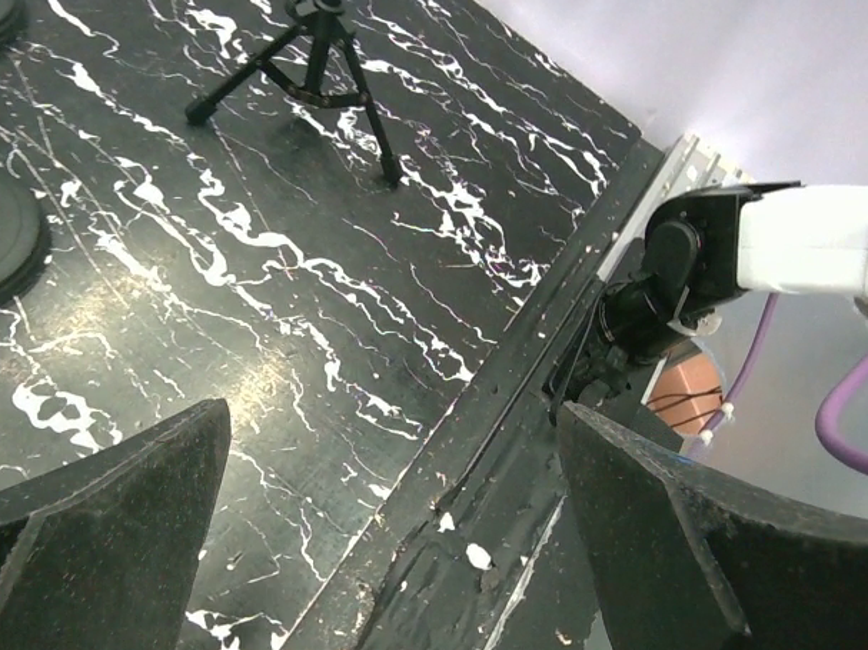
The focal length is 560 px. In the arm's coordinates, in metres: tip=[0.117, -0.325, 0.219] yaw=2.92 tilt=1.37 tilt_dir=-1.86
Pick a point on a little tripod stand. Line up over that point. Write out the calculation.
Little tripod stand: pixel (322, 32)
Going straight down, the gripper lands at: (284, 534)
Gap right in the picture: about -0.018 m (measured parallel to the ground, though from here the point appears right of the landing spot)
Gap up in the picture: about 0.317 m
Picture right, in the arm's axes = (cos(yaw), sin(yaw)) = (cos(2.92), sin(2.92)) = (-0.976, 0.220)
Picture up, in the arm's axes = (-sin(yaw), cos(yaw)) = (-0.220, -0.976)
Move = gap right * picture right + gap up * picture up = -0.018 * (-0.976, 0.220) + 0.317 * (-0.220, -0.976) = (-0.052, -0.313) m
New position = tip + move = (0.117, -0.325) + (-0.052, -0.313) = (0.065, -0.638) m
Distance to move = sqrt((-0.052)^2 + (-0.313)^2) = 0.317 m
Already lined up (within 0.02 m)? 0.317 >= 0.02, so no
